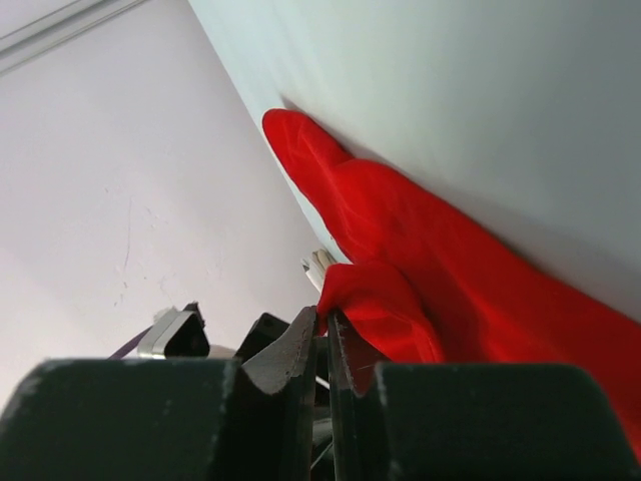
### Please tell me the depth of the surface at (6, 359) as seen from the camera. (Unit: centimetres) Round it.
66

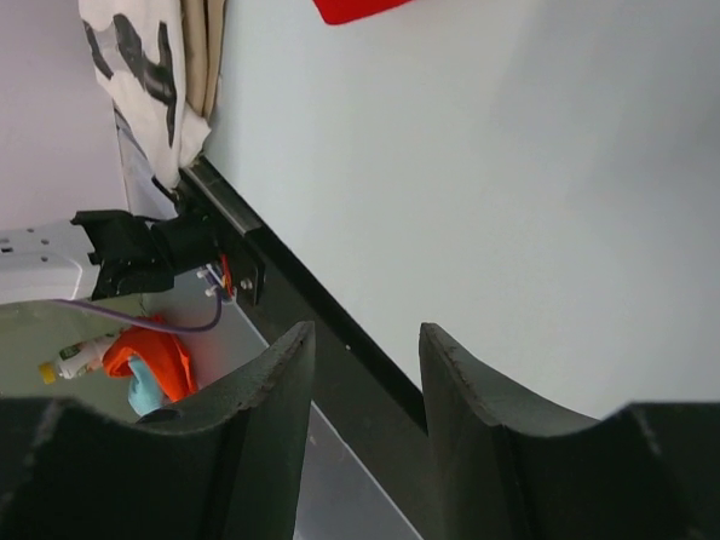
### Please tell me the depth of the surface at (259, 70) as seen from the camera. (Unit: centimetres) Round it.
36

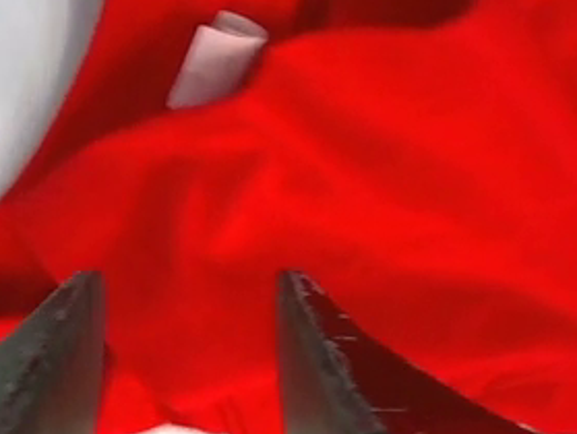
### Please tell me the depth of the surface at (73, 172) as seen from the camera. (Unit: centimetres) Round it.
18

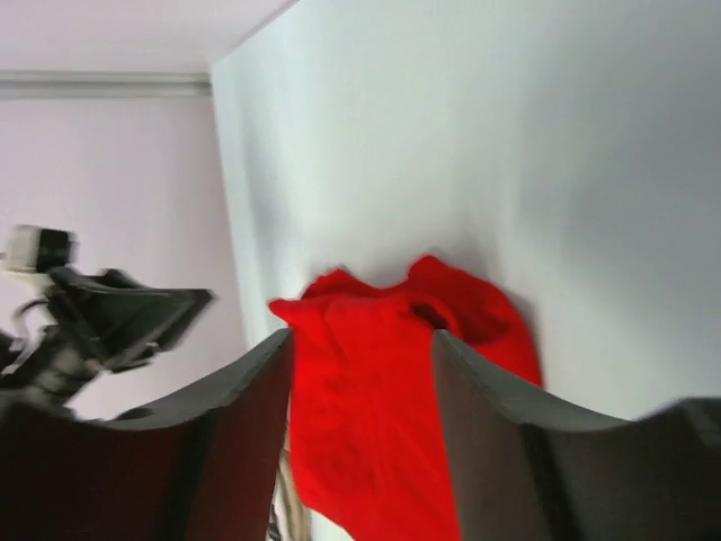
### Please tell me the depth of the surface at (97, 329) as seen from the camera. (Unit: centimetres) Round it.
36

